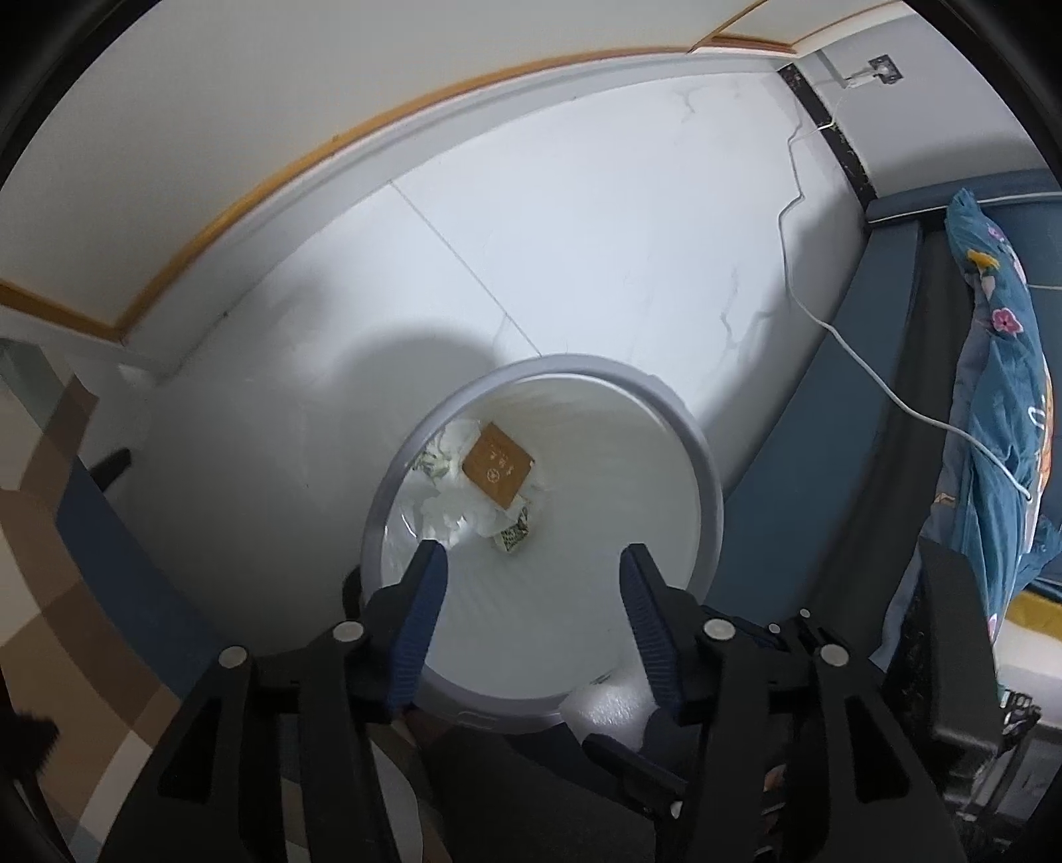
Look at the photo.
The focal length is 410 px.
**how wide the brown card at (x=496, y=463) is in meters? Tell me briefly.**
Roughly 0.057 m.

**Range to the brown card at (x=496, y=463) in meters? Tell me briefly.**
Roughly 0.377 m.

